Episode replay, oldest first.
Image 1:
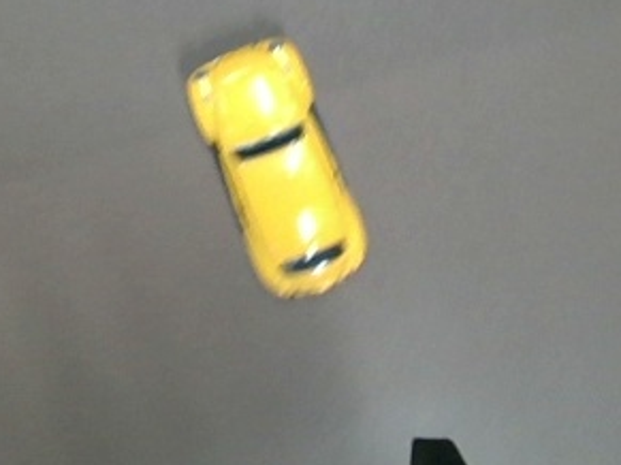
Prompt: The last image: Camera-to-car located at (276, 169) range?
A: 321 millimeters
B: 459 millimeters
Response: A

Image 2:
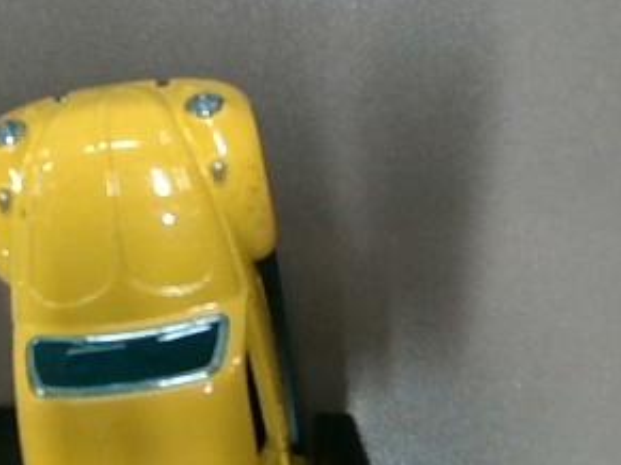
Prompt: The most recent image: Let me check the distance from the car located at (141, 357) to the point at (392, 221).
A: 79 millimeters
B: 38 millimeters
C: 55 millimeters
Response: C

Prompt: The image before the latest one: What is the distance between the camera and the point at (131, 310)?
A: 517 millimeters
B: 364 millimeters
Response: B

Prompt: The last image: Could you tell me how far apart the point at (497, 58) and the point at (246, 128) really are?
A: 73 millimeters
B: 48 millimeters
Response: B

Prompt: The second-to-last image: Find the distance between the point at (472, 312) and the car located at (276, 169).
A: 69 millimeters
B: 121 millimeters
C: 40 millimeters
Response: B

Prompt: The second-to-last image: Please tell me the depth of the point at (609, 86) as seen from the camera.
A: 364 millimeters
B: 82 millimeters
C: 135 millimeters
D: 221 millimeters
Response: A

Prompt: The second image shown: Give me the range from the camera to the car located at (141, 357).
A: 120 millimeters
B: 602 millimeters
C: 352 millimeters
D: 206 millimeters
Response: A

